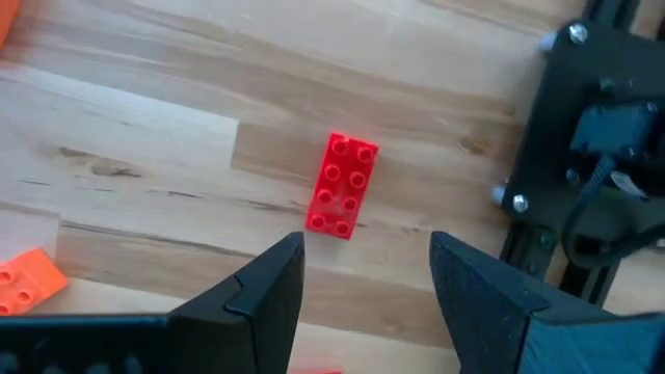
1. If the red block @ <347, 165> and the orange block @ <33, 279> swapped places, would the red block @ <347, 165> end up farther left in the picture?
yes
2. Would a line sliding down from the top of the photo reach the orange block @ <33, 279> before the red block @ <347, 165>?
no
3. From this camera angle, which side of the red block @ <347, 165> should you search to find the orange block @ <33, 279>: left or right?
left
